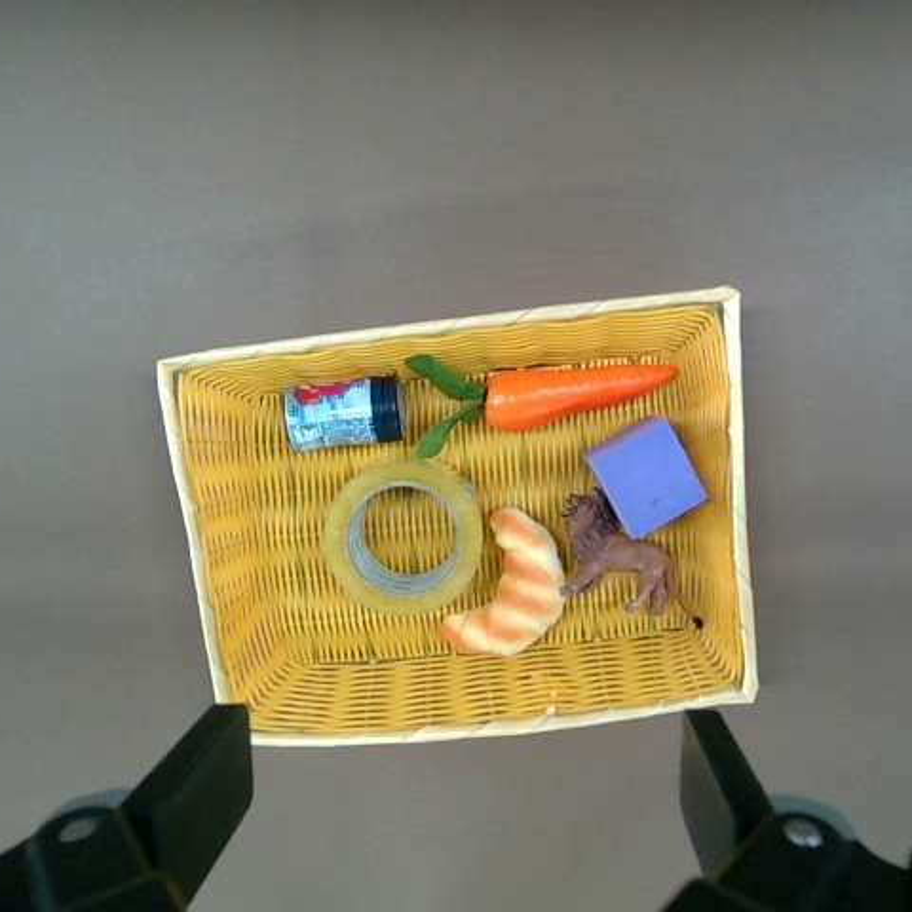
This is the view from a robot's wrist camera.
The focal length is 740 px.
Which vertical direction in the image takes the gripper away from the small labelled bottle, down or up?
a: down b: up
a
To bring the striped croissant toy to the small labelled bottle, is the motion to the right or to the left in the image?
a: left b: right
a
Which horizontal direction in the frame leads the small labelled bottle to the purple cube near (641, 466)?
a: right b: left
a
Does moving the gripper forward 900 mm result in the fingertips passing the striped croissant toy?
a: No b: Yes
b
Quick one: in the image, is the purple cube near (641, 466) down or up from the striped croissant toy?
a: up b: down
a
